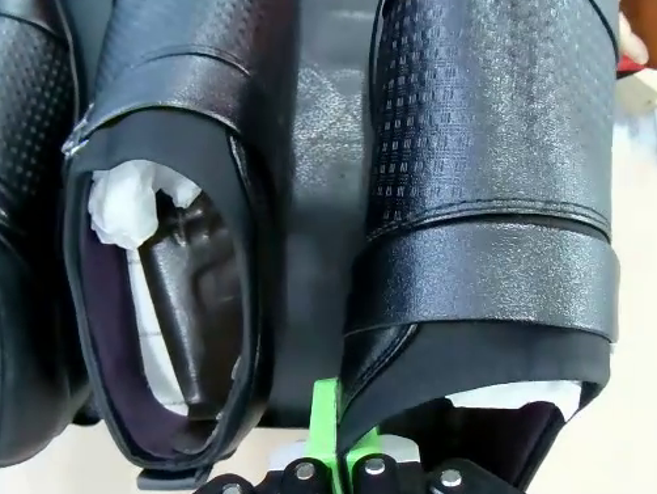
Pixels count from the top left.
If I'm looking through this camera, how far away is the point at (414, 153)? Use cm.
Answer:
11.4 cm or so.
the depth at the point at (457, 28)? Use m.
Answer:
0.112 m from the camera.
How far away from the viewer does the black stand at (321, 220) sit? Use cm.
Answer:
It's roughly 21.9 cm from the lens.
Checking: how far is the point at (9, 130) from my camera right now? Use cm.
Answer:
About 16.3 cm.
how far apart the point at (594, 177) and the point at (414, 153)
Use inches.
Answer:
Roughly 1.9 in in a straight line.
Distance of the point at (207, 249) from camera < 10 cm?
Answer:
no
